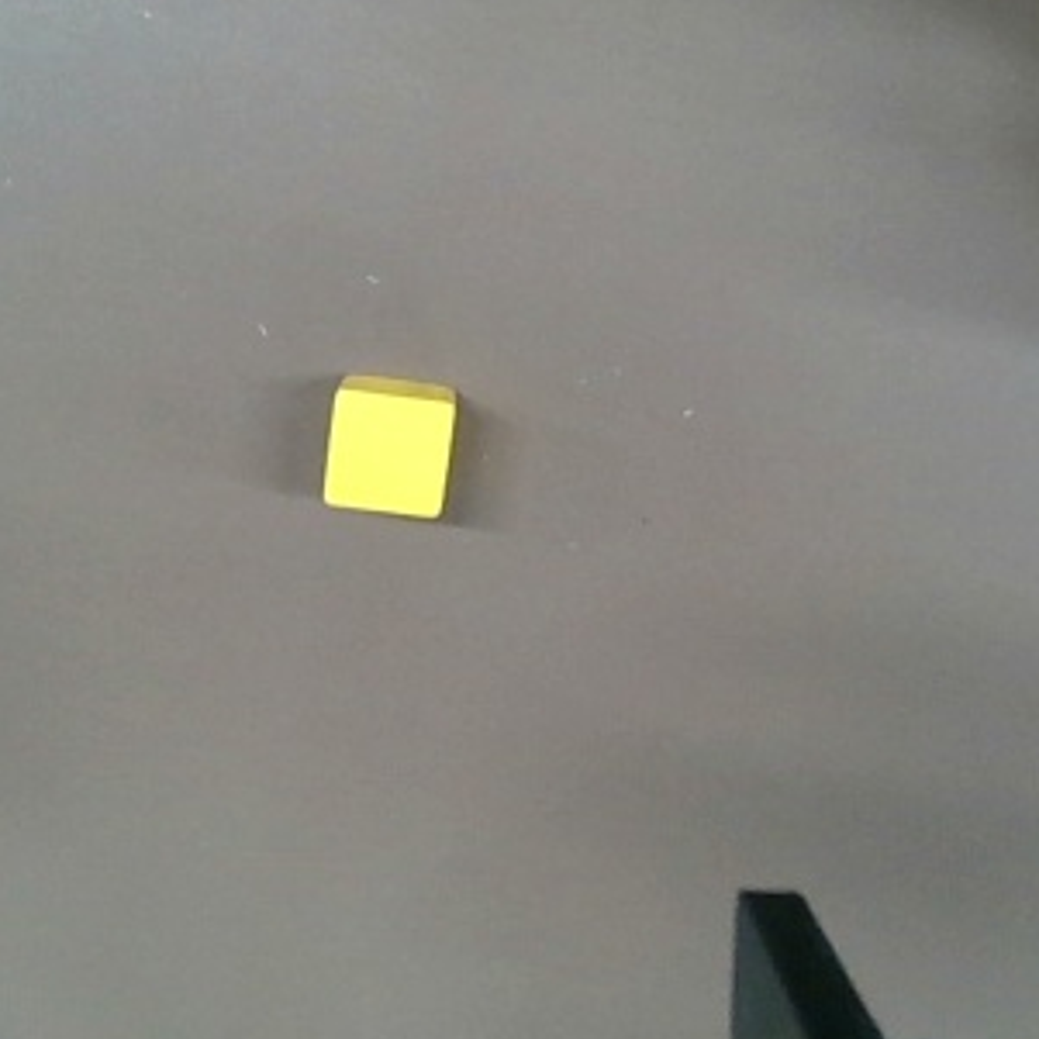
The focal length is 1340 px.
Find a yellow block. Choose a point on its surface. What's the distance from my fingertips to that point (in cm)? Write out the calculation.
Where the fingertips would meet: at (355, 923), depth: about 16.4 cm
Yellow block: at (391, 429), depth: about 55.3 cm
Ahead = object depth - fingertip depth = 55.3 - 16.4 = 38.9 cm
Right of the fingertips: about -1.1 cm
Down from the fingertips: about -6.3 cm
Straight-line distance = sqrt(ahead^2 + right^2 + down^2) = sqrt(38.9^2 + (-1.1)^2 + (-6.3)^2) = 39.4 cm
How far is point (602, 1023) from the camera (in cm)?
65.6
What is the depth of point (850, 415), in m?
0.593
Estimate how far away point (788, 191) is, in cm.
57.5
